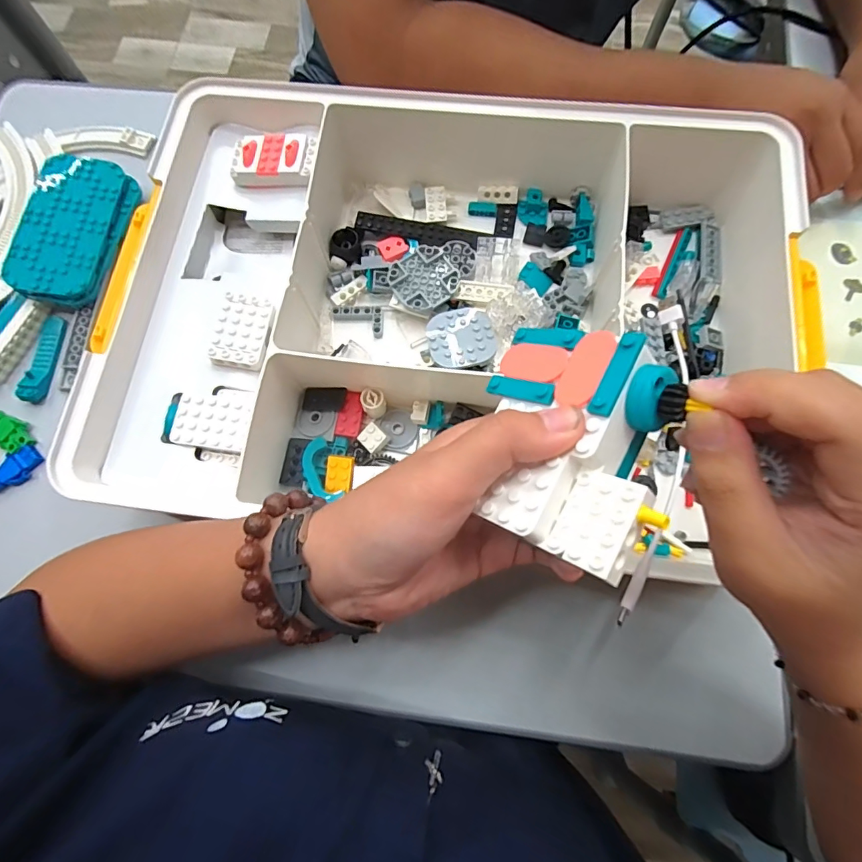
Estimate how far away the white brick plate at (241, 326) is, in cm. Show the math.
Edges: (249, 294), (233, 367)
True size ≈ 4.6 cm
Size in pixels = √((249 − 233)² + (367 − 294)²) = 75 px
Focal length ≈ 460 px
Depth = focal length × true size / size in pixels = 460 × 4.6 / 75 = 28.2 cm
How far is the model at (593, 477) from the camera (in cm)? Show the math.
Edges: (608, 330), (609, 585)
True size ≈ 9.6 cm
Size in pixels = √((609 − 608)² + (585 − 330)²) = 255 px
Depth = focal length × true size / size in pixels = 460 × 9.6 / 255 = 17.3 cm
